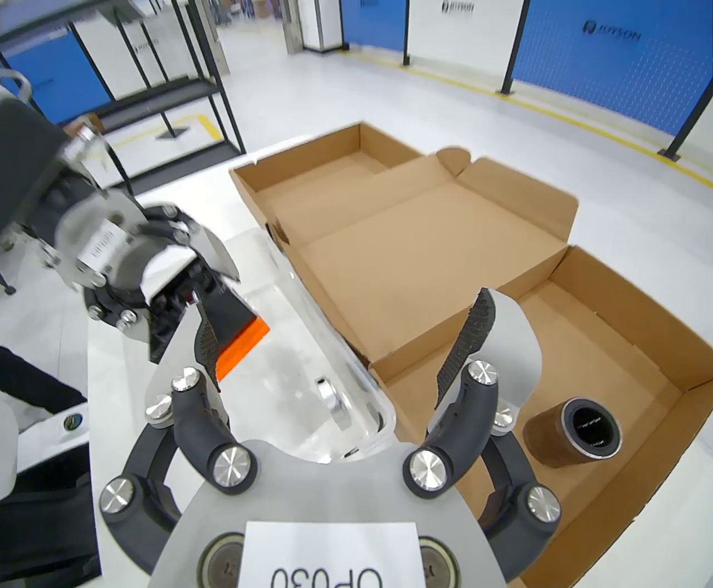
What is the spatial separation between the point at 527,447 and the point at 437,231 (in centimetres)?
28.1

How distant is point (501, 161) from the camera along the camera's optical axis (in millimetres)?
1737

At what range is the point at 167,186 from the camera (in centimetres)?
65.0

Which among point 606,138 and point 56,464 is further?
point 606,138

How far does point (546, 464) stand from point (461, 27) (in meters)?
3.517

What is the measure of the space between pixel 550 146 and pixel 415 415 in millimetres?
2483

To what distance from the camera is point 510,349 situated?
3.24 inches

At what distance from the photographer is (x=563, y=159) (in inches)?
66.16

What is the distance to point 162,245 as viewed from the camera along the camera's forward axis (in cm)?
20.8

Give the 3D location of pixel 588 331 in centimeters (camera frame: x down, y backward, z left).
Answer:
(3.9, -32.0, -32.7)

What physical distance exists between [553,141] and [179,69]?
368.9 centimetres

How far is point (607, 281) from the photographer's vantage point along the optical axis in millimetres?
303

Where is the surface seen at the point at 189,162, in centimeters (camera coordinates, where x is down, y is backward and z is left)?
(-72.2, -135.7, 76.9)

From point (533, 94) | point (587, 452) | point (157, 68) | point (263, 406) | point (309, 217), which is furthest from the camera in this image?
point (157, 68)

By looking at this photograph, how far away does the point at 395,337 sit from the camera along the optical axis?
0.284 meters

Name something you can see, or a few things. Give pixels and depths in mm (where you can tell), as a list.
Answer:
- sleeve [572, 441]: 203 mm
- metal disc [328, 400]
- clear tray [384, 411]

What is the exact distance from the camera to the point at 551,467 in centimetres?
24.9

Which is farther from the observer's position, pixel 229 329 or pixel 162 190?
pixel 162 190
